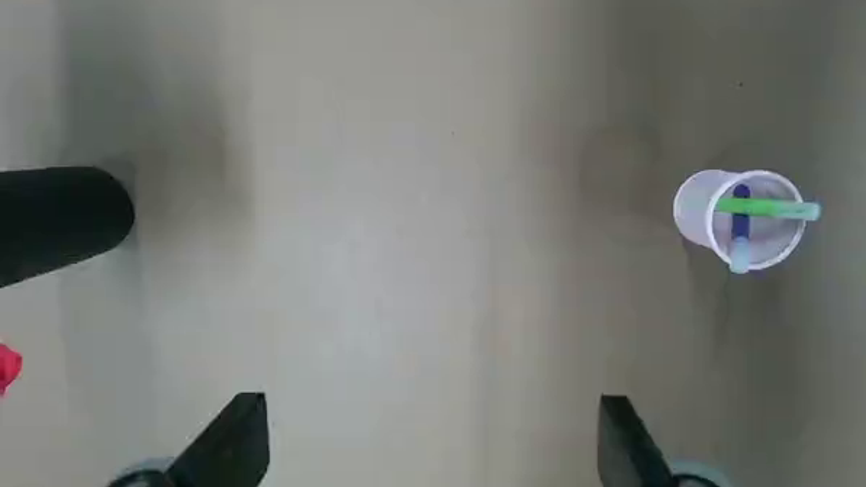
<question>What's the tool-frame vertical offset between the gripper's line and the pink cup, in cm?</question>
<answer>1.3 centimeters up.</answer>
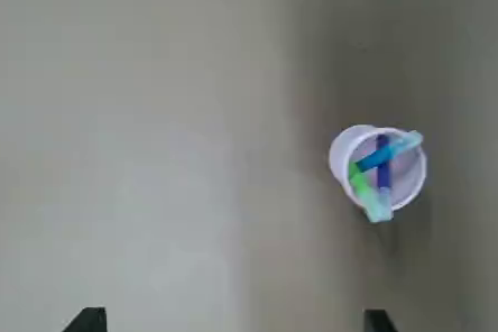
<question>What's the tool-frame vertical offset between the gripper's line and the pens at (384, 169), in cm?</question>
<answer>1.2 centimeters up.</answer>
